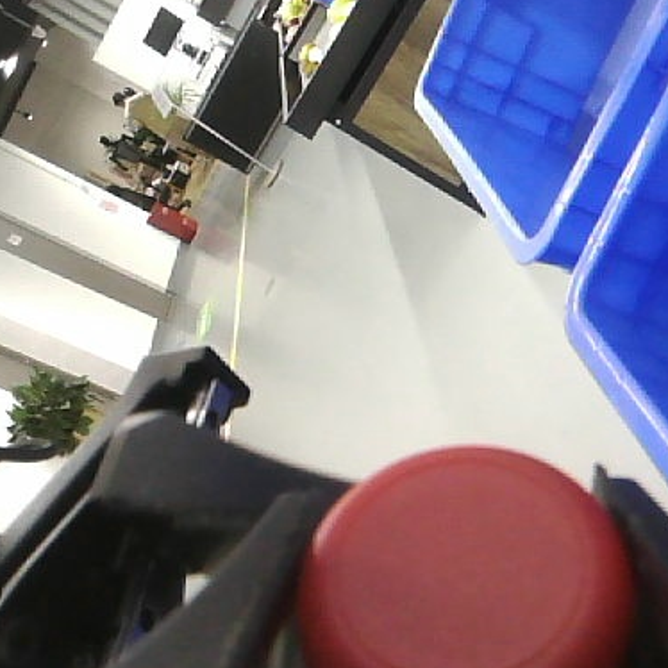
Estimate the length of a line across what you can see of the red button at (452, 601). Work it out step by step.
Actual span ≈ 3.5 cm
Endpoints: (297, 601), (634, 601)
Span in the image = 634 − 297 = 337 px
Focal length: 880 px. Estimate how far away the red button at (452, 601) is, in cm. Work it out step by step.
Depth = focal length × actual span ÷ span in the image = 880 × 3.5 ÷ 337 = 9.1 cm
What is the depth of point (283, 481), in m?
0.169
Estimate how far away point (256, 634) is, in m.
0.080
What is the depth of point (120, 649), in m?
0.171
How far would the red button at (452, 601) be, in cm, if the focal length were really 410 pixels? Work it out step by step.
Depth = focal length × actual span ÷ span in the image = 410 × 3.5 ÷ 337 = 4.3 cm
